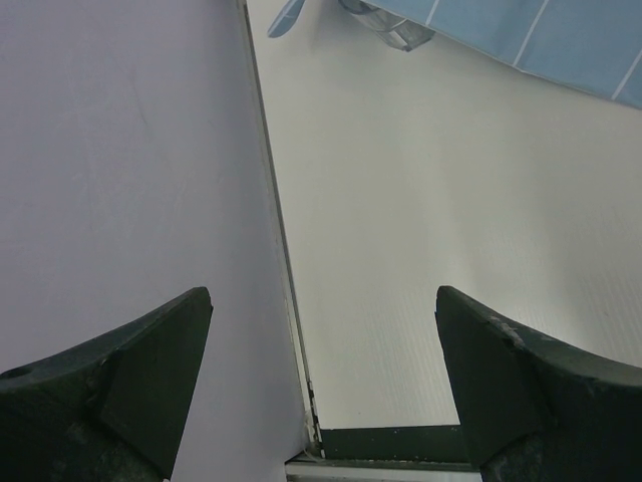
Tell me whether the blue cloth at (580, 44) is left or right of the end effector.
Right.
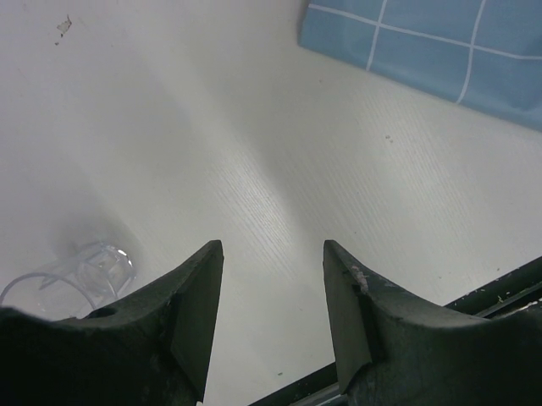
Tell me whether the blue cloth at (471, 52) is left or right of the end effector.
Right.
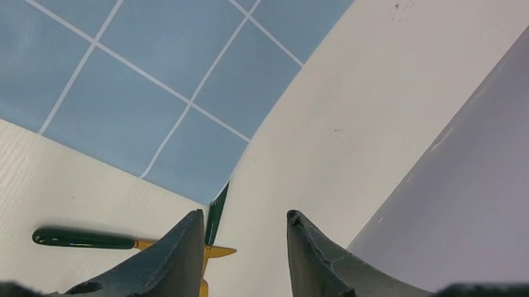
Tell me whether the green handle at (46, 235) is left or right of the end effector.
Left.
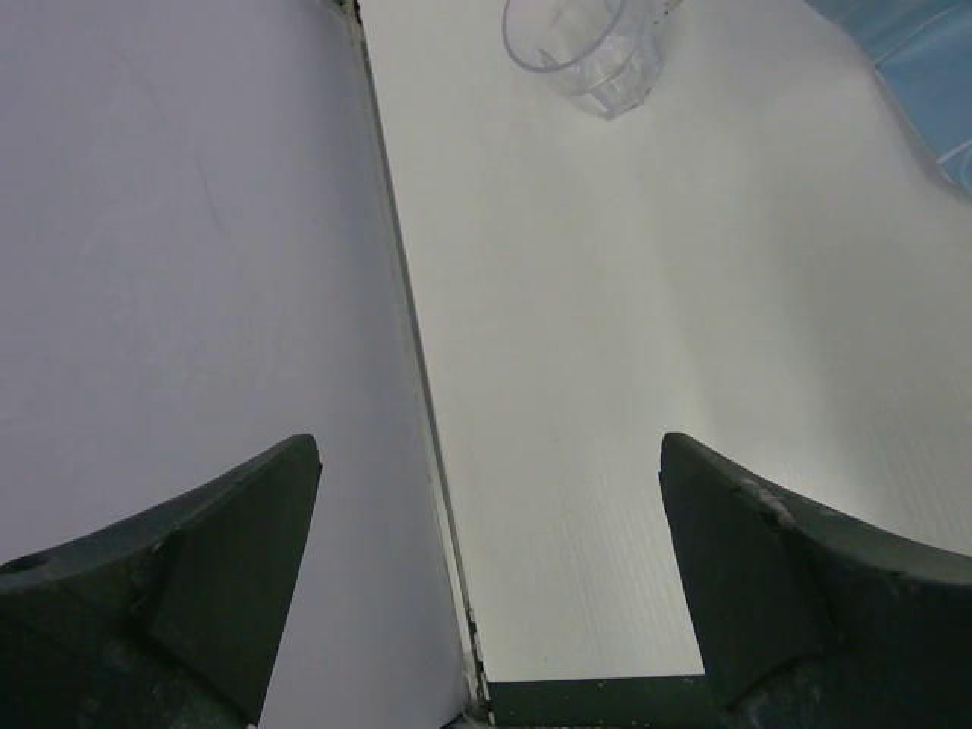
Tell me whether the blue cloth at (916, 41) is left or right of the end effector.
Right.
